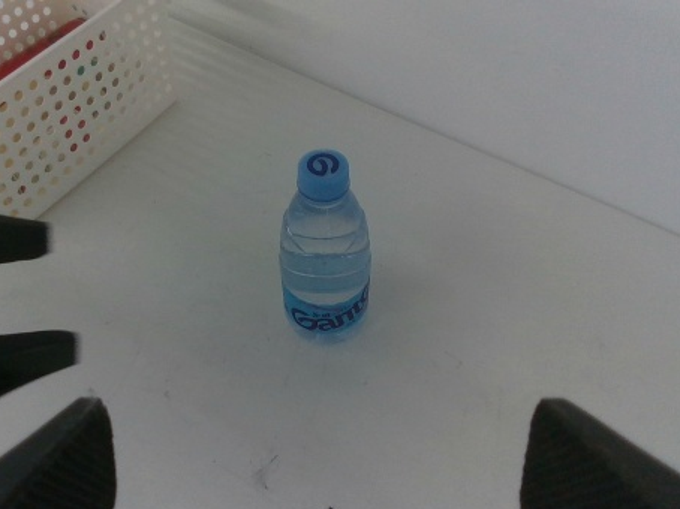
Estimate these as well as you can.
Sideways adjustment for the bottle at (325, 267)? 2.3 centimetres to the right
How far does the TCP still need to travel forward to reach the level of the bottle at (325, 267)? 32.3 centimetres
